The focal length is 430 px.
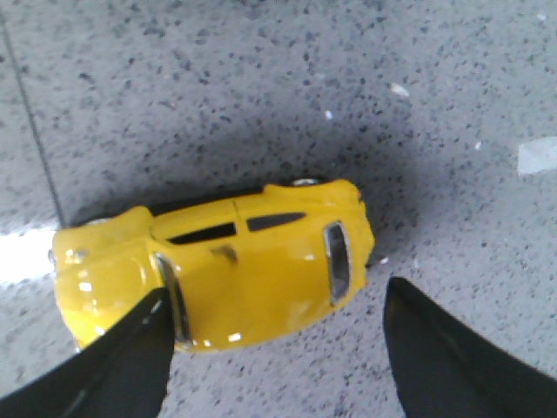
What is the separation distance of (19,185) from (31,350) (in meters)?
0.057

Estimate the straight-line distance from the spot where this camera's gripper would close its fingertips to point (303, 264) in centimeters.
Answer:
1.5

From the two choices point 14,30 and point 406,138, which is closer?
point 14,30

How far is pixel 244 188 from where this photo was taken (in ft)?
0.505

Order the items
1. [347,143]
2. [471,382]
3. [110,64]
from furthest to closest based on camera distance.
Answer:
[347,143]
[110,64]
[471,382]

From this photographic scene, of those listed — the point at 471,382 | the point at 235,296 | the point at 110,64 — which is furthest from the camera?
the point at 110,64

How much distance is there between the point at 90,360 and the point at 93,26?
0.335 ft

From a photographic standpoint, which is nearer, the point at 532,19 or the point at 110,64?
the point at 110,64

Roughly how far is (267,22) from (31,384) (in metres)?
0.122

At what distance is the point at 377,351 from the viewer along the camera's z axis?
0.178 m

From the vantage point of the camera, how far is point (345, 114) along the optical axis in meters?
0.156

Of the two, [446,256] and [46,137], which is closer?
[46,137]

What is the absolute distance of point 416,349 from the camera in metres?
0.094

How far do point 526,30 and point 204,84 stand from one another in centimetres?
12.4

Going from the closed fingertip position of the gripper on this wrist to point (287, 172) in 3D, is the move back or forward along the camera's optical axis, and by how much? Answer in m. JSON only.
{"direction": "forward", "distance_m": 0.039}

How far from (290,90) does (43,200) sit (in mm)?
90

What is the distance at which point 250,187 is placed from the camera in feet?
0.506

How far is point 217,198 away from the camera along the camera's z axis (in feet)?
0.500

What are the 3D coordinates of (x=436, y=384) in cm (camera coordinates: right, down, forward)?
(3.1, 3.6, 8.4)

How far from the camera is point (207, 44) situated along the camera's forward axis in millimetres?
142

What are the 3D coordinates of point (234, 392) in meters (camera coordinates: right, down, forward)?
(-0.016, 0.075, 0.168)

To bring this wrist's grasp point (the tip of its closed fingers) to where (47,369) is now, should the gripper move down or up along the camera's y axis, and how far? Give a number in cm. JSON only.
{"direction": "down", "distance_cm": 2.8}

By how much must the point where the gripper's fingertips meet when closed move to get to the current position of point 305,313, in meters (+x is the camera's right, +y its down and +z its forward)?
(0.005, 0.001, 0.006)

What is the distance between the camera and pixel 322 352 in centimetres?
17.3

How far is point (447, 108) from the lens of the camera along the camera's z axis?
16.4 centimetres

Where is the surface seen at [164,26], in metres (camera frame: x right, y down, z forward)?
(-0.036, -0.055, 0.138)

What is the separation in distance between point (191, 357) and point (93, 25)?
0.119 metres
